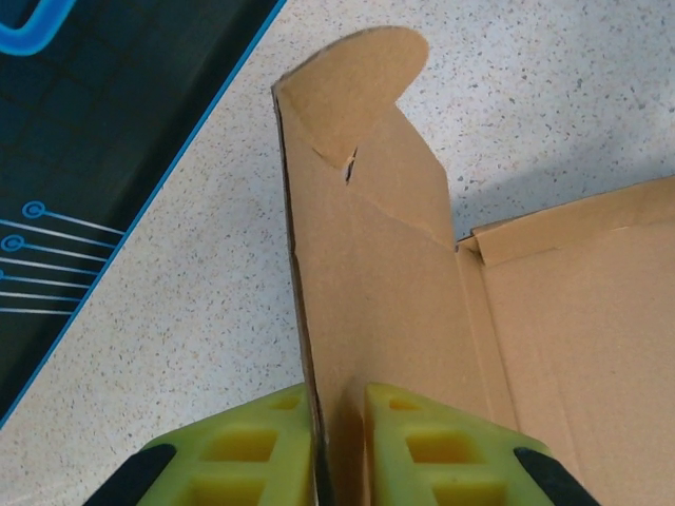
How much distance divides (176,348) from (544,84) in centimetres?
38.7

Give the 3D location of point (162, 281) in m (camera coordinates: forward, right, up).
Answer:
(0.407, -0.173, -0.029)

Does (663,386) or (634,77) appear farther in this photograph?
(634,77)

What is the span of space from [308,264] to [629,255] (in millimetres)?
271

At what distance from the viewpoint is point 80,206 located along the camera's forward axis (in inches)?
15.59

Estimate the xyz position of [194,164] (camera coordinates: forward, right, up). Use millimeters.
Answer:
(417, -145, 89)

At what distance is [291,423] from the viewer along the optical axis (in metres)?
0.070

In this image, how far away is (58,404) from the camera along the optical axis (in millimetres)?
430

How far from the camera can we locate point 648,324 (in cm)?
26.1

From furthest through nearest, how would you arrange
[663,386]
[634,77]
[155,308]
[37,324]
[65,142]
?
1. [37,324]
2. [155,308]
3. [65,142]
4. [634,77]
5. [663,386]

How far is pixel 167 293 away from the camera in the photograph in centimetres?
40.3

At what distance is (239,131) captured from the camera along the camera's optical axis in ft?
1.325

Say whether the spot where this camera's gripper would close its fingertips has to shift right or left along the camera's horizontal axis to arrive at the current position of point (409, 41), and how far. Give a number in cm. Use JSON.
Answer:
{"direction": "right", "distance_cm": 1.8}

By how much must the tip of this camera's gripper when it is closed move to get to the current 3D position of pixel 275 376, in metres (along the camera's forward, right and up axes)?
(0.255, -0.054, -0.071)

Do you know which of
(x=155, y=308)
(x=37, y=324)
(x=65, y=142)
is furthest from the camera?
(x=37, y=324)

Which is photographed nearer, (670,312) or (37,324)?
(670,312)

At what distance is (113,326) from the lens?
1.379 feet

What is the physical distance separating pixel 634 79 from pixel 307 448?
1.137ft

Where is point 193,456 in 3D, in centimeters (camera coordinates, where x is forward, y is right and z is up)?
(6.0, -2.1, -3.0)

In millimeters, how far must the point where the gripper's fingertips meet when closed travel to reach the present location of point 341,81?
79

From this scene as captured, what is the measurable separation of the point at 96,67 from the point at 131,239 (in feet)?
0.556

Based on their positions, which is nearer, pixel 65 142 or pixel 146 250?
pixel 65 142

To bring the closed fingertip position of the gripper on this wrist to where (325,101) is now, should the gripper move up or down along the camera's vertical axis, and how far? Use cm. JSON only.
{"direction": "up", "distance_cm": 7.3}

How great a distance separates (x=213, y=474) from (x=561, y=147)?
32.0 centimetres

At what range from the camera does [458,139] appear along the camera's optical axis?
0.326 metres

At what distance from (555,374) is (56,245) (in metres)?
0.450

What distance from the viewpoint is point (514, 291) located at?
0.964 ft
